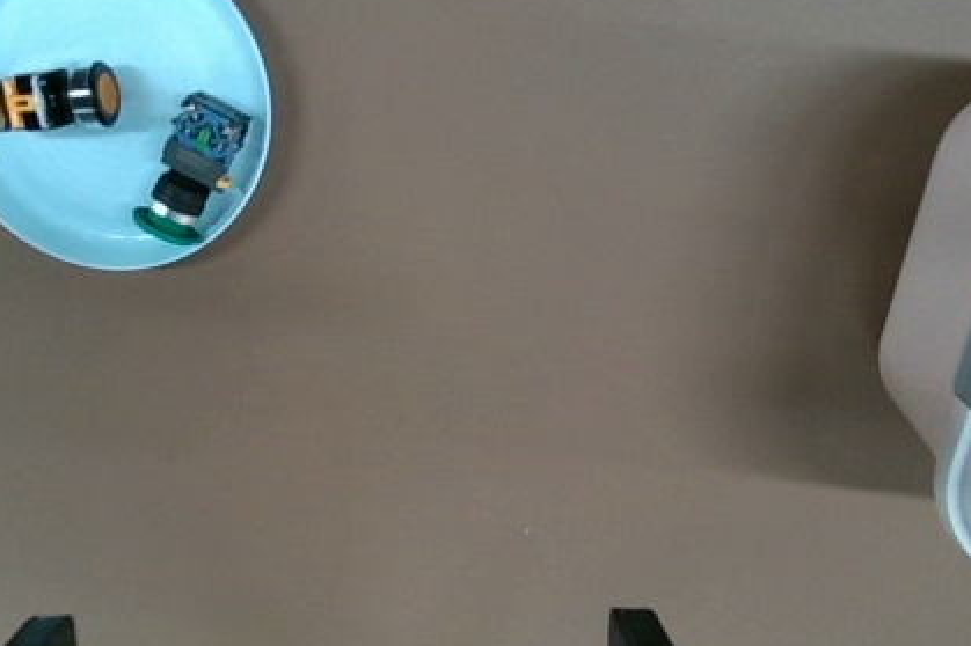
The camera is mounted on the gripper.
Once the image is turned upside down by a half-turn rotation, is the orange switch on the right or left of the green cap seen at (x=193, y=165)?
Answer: right
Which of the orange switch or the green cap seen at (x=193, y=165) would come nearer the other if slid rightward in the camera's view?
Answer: the orange switch
